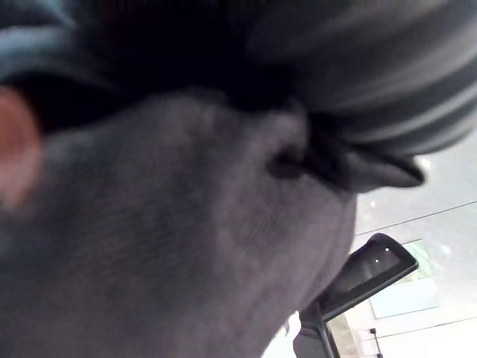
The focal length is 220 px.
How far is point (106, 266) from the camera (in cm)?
4.6
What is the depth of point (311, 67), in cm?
5.5
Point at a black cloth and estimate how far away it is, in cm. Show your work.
Position in the image: (214, 142)
Edge pixels: (40, 178), (422, 178)
Span in the image = 422 - 40 = 382 px
Real span ≈ 10.0 cm
Depth = focal length × real span / span in the image = 220 × 10.0 / 382 = 5.8 cm
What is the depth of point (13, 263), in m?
0.04
